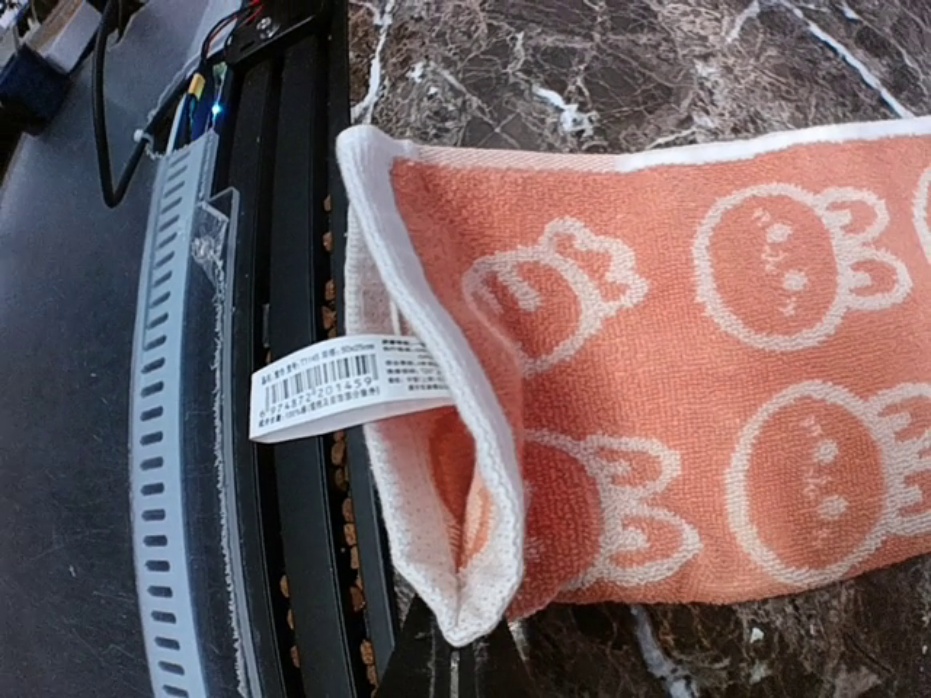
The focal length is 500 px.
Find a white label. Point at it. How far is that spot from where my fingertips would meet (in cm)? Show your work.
Where the fingertips would meet: pixel (453, 602), depth: about 9.4 cm
White label: pixel (342, 384), depth: about 9.1 cm
Ahead = object depth - fingertip depth = 9.1 - 9.4 = -0.3 cm
Right of the fingertips: about -2.1 cm
Down from the fingertips: about -4.5 cm
Distance = sqrt(ahead^2 + right^2 + down^2) = sqrt((-0.3)^2 + (-2.1)^2 + (-4.5)^2) = 5.0 cm
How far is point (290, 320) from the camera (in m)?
0.17
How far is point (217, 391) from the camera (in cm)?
17.5
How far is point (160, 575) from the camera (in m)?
0.17
